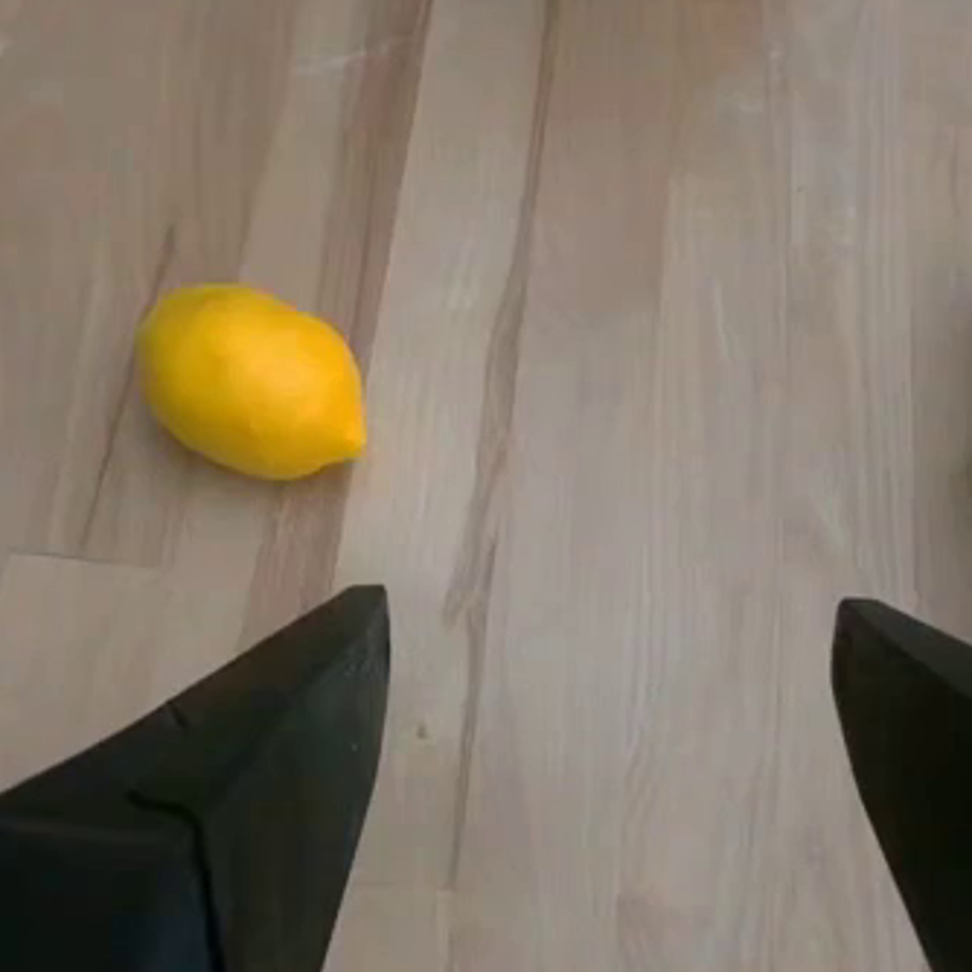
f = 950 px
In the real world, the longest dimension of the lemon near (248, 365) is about 68 mm.
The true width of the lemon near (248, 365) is 47 mm.
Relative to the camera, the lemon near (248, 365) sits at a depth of 251 mm.
